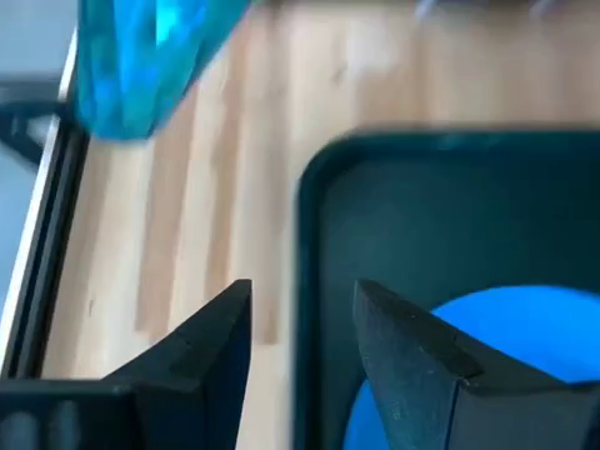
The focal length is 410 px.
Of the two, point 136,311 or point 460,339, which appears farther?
point 136,311

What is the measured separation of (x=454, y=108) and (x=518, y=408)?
0.341 metres

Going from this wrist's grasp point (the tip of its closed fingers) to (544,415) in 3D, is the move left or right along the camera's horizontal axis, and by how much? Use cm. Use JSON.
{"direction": "right", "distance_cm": 2.5}

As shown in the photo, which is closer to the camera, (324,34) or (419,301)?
(419,301)

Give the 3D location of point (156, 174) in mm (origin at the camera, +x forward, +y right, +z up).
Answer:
(343, -125, 44)

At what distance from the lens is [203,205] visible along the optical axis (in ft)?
1.094

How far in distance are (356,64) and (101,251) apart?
0.905 ft

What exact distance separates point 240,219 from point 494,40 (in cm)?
27.5

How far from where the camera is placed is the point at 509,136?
32.3cm

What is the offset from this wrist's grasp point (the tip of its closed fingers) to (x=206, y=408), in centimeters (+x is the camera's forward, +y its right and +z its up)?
(-5.4, -1.5, -0.6)

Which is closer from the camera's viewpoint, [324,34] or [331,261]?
[331,261]

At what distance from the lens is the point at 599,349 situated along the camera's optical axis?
0.276m

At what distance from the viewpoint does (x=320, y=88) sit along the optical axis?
0.363 meters

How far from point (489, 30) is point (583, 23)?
79mm

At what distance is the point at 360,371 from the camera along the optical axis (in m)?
0.290

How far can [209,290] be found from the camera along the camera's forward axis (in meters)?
0.312

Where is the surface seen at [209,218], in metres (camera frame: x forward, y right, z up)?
(0.330, -0.075, 0.006)

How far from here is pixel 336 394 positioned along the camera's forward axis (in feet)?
0.936

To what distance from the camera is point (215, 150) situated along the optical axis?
348 millimetres

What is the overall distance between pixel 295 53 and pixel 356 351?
26.7 centimetres

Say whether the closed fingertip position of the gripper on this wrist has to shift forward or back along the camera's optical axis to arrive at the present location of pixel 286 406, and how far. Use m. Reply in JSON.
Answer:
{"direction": "forward", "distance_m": 0.176}

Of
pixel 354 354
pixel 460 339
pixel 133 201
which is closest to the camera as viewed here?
pixel 460 339

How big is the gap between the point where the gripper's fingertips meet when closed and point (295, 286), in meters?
0.187

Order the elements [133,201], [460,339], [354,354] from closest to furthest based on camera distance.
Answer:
[460,339] < [354,354] < [133,201]

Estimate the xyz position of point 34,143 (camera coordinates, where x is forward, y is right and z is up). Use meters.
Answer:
(0.354, -0.245, 0.075)

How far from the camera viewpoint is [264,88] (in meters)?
0.365

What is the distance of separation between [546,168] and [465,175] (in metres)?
0.063
